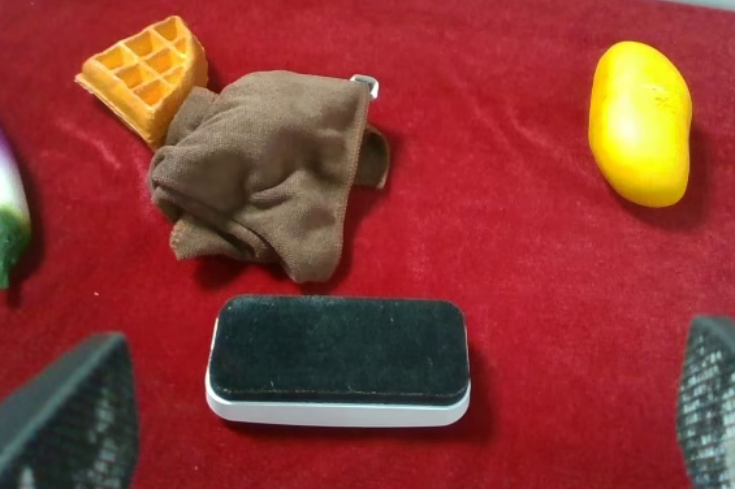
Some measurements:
What's the approach-axis offset to the eraser located at <340, 358> from the fingertips (centimetres)?
Answer: 19.0 cm
What lateral offset separates the eraser located at <340, 358> from the gripper's fingertips (centimetres)?
Answer: 2.2 cm left
